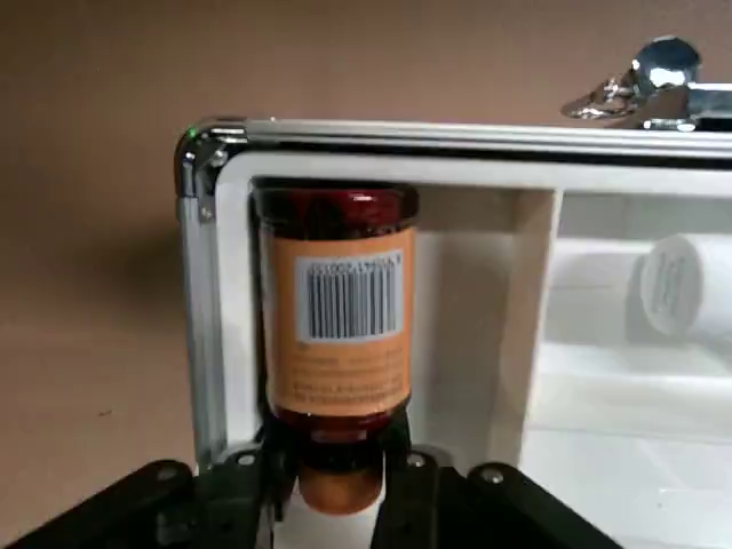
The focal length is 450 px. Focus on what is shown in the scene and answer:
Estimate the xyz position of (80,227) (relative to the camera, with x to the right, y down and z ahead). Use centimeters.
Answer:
(-15.6, -2.9, 24.0)

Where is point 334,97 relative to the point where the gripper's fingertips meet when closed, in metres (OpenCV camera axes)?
(-0.008, -0.139, 0.058)

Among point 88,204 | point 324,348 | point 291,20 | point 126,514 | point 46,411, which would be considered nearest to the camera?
point 126,514

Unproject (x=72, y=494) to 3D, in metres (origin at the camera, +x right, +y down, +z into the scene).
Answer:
(-0.191, 0.138, 0.284)

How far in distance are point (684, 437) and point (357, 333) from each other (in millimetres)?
124

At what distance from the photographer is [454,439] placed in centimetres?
16.3

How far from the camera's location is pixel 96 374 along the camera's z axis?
0.26 metres

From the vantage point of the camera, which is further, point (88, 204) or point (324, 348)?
point (88, 204)

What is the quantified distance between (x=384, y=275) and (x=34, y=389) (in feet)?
0.88

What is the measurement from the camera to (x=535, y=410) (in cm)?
14.1

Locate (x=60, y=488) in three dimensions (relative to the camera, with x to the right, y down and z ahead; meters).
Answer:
(-0.198, 0.134, 0.283)

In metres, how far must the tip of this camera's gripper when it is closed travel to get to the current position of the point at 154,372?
0.15

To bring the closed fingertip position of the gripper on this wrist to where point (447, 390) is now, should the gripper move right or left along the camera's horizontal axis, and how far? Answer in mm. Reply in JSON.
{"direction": "right", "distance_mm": 37}

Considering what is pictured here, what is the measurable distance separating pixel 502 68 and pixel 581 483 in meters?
0.18

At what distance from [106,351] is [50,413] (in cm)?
6.0

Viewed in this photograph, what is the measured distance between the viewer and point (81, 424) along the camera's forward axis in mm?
270

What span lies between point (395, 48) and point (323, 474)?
0.18 meters

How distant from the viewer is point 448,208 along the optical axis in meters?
0.14

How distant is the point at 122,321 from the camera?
0.825 feet

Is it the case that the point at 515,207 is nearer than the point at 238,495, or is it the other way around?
the point at 238,495

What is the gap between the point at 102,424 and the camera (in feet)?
0.88

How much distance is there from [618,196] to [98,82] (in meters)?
0.24

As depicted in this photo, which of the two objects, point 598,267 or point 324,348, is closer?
point 324,348

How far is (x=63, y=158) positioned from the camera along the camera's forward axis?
0.23m

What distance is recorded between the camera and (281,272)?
111 millimetres

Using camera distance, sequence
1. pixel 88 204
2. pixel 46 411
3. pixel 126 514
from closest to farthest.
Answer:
pixel 126 514 < pixel 88 204 < pixel 46 411

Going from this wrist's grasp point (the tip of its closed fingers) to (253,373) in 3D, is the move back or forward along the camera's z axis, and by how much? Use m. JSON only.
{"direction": "back", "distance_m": 0.032}
